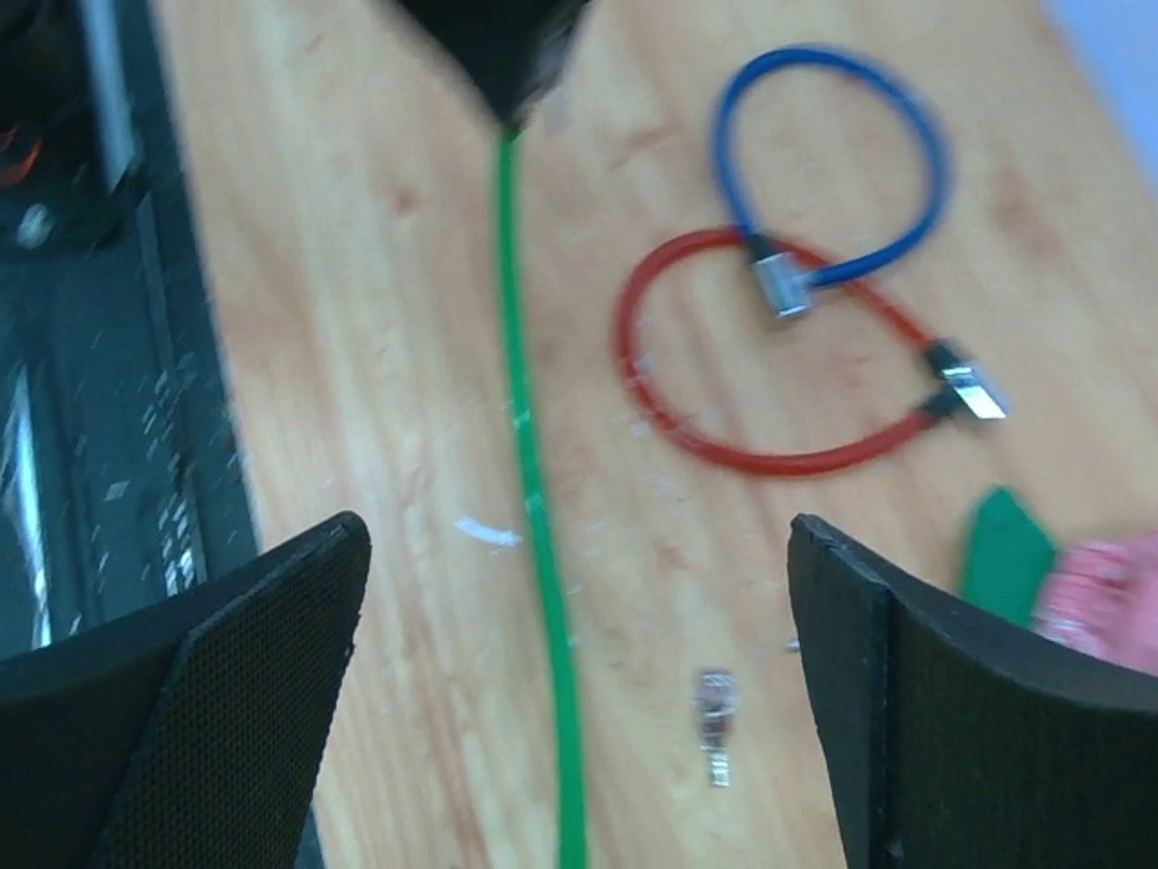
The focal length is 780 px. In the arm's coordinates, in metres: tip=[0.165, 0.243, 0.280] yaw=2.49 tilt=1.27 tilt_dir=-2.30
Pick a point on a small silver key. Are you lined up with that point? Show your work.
Small silver key: pixel (715, 683)
Going straight down, the gripper lands at: (466, 670)
Offset right in the picture ≈ 0.130 m
Offset up in the picture ≈ -0.004 m
Picture right, in the arm's axes = (cos(yaw), sin(yaw)) = (cos(2.49), sin(2.49)) = (-0.795, 0.606)
Picture up, in the arm's axes = (-sin(yaw), cos(yaw)) = (-0.606, -0.795)
Move = offset right * picture right + offset up * picture up = 0.130 * (-0.795, 0.606) + (-0.004) * (-0.606, -0.795) = (-0.101, 0.082) m
New position = tip + move = (0.165, 0.243) + (-0.101, 0.082) = (0.064, 0.325) m
Distance to move = sqrt((-0.101)^2 + 0.082^2) = 0.130 m
Lined up (within 0.02 m)? 0.130 >= 0.02, so no
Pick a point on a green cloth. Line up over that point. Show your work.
Green cloth: pixel (1014, 553)
Going straight down, the gripper lands at: (466, 670)
Offset right in the picture ≈ 0.322 m
Offset up in the picture ≈ 0.076 m
Picture right, in the arm's axes = (cos(yaw), sin(yaw)) = (cos(2.49), sin(2.49)) = (-0.795, 0.606)
Picture up, in the arm's axes = (-sin(yaw), cos(yaw)) = (-0.606, -0.795)
Move = offset right * picture right + offset up * picture up = 0.322 * (-0.795, 0.606) + 0.076 * (-0.606, -0.795) = (-0.302, 0.135) m
New position = tip + move = (0.165, 0.243) + (-0.302, 0.135) = (-0.137, 0.378) m
Distance to move = sqrt((-0.302)^2 + 0.135^2) = 0.331 m
Already lined up (within 0.02 m)? 0.331 >= 0.02, so no
